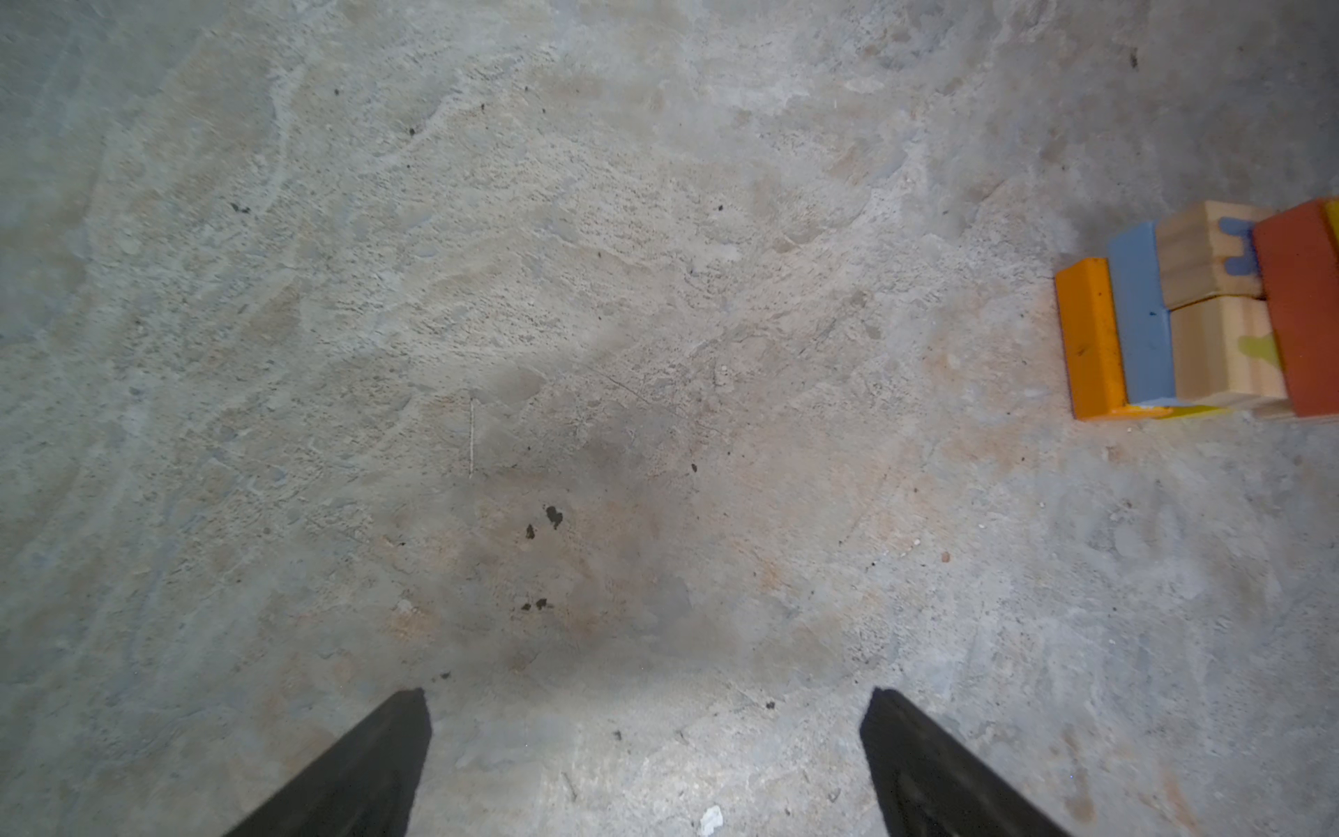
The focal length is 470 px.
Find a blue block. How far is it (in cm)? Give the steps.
Position in the image: (1132, 251)
Edges: (1129, 229), (1155, 406)
Apparent size = √((1155 - 1129)² + (406 - 229)²) = 179 px
Real size ≈ 6.2 cm
Depth = focal length · real size / apparent size = 470 · 6.2 / 179 = 16.3 cm
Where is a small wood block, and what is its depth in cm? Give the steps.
Position in the image: (1085, 280)
Edges: (1062, 271), (1124, 419)
Apparent size = √((1124 - 1062)² + (419 - 271)²) = 160 px
Real size ≈ 5.9 cm
Depth = focal length · real size / apparent size = 470 · 5.9 / 160 = 17.3 cm
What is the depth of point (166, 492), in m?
0.14
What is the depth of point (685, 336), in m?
0.17
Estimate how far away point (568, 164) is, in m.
0.17
